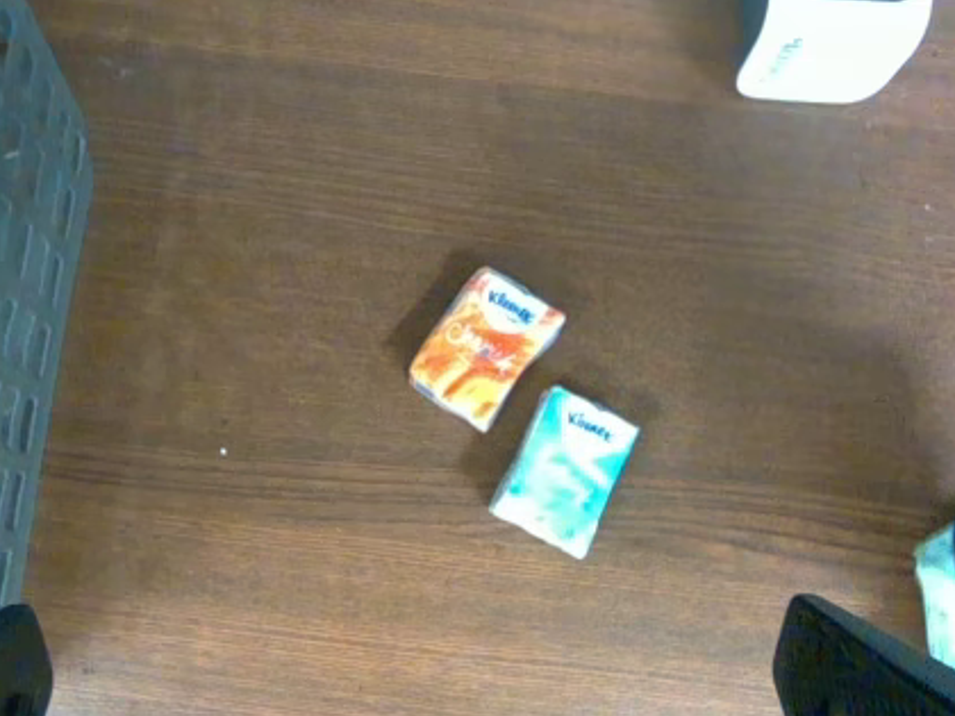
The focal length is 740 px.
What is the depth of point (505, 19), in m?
0.467
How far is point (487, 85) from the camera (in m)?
0.457
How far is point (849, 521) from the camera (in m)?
0.408
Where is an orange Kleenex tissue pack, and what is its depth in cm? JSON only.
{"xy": [499, 326], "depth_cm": 39.9}
